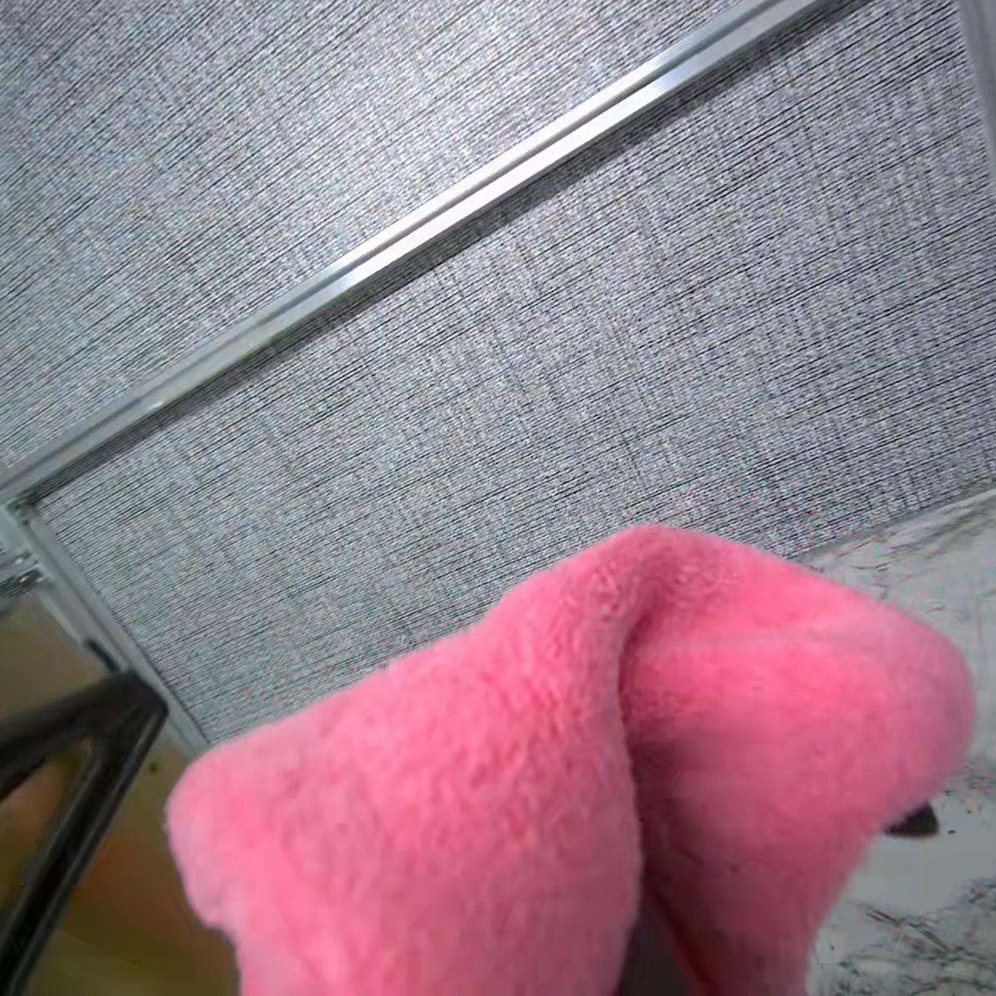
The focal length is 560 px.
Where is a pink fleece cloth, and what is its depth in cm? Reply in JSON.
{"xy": [463, 869], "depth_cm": 5.4}
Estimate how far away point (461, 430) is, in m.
0.633
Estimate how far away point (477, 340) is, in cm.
59.6
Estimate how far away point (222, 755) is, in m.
0.065
